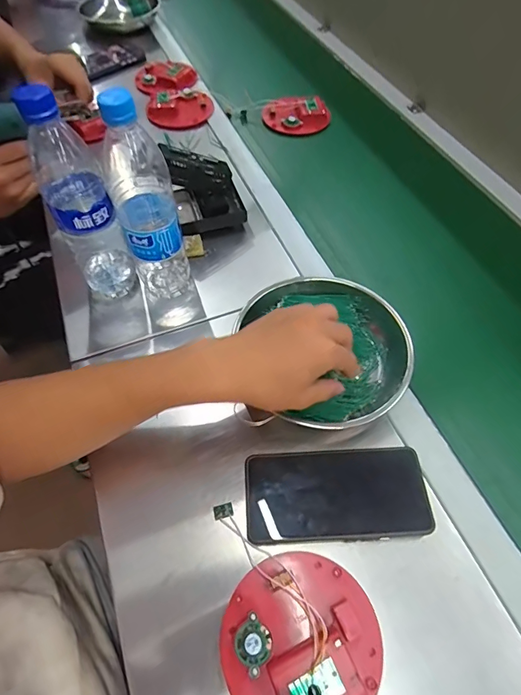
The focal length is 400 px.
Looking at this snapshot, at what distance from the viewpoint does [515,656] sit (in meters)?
0.311

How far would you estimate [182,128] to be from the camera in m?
0.745

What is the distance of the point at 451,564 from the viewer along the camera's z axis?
345 millimetres

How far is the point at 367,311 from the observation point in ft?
1.577

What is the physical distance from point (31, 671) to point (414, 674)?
0.316 metres

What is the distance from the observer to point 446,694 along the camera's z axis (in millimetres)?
300

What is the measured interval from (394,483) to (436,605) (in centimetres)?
9.8

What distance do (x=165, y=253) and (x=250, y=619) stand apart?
36.0cm

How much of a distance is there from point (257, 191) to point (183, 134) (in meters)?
0.186

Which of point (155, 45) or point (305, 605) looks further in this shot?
point (155, 45)

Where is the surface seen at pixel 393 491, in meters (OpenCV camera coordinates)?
(0.122, 0.132, 0.371)

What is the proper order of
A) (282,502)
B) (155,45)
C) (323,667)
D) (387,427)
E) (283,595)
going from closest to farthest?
(323,667)
(283,595)
(282,502)
(387,427)
(155,45)

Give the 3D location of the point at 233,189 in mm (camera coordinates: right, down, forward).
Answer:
(-39, -226, 578)

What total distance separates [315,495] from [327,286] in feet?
0.785

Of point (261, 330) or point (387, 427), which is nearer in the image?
point (261, 330)

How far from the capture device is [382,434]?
0.444 metres

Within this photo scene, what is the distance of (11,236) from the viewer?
2.402 feet

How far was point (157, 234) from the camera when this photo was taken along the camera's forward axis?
1.414 ft

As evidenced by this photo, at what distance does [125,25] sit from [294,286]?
88.2 centimetres

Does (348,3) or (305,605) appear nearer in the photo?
(305,605)

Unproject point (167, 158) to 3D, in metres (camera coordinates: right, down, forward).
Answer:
(-0.113, -0.229, 0.491)

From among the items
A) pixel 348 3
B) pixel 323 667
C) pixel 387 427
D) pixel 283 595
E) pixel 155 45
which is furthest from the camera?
pixel 348 3

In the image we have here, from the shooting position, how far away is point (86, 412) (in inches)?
13.06
